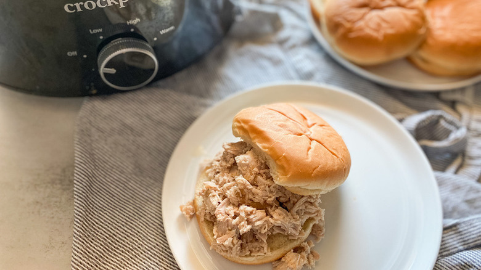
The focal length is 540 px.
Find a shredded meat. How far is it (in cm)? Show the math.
Position in the image: (251, 204)
Endpoints: (207, 173), (316, 253)
Apparent size = sqrt((316 - 207)**2 + (253 - 173)**2) = 135 px
Actual size ~ 10.7 cm
Distance from the camera = focal length * actual size / apparent size = 540 * 10.7 / 135 = 42.8 cm
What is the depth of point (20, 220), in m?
0.45
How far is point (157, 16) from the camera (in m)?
0.45
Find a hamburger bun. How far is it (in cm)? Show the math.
Position in the image: (272, 239)
Endpoints: (193, 206), (290, 250)
Apparent size = sqrt((290 - 193)**2 + (250 - 206)**2) = 107 px
Actual size ~ 8.5 cm
Distance from the camera = focal length * actual size / apparent size = 540 * 8.5 / 107 = 42.9 cm
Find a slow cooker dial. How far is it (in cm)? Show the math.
Position in the image: (127, 63)
Endpoints: (97, 64), (158, 63)
Apparent size = sqrt((158 - 97)**2 + (64 - 63)**2) = 61 px
Actual size ~ 5.2 cm
Distance from the camera = focal length * actual size / apparent size = 540 * 5.2 / 61 = 46.0 cm
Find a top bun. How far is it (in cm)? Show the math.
Position in the image: (296, 147)
Endpoints: (239, 111), (344, 179)
Apparent size = sqrt((344 - 239)**2 + (179 - 111)**2) = 125 px
Actual size ~ 9.9 cm
Distance from the camera = focal length * actual size / apparent size = 540 * 9.9 / 125 = 42.8 cm
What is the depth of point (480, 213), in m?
0.50
